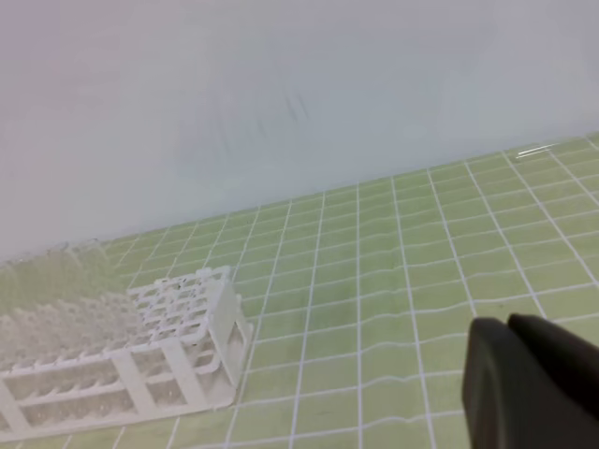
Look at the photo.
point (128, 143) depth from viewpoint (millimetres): 798
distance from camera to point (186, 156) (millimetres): 800
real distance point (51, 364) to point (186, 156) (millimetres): 430
